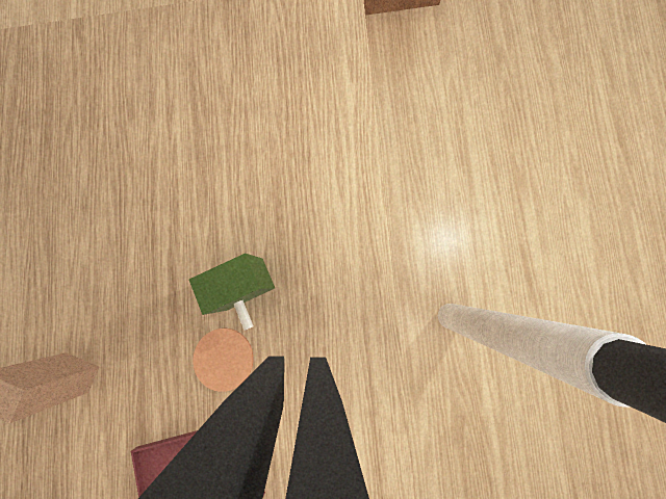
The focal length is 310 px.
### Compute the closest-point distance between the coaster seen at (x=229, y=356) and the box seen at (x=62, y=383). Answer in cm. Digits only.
14.5

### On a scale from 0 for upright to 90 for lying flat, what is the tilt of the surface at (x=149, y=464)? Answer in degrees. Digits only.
90

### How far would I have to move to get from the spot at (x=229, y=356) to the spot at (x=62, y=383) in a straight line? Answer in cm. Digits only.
20.8

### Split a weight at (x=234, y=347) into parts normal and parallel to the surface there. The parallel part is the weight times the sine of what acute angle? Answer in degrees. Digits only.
0

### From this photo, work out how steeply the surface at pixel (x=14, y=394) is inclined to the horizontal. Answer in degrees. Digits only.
1

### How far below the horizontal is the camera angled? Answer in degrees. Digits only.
82

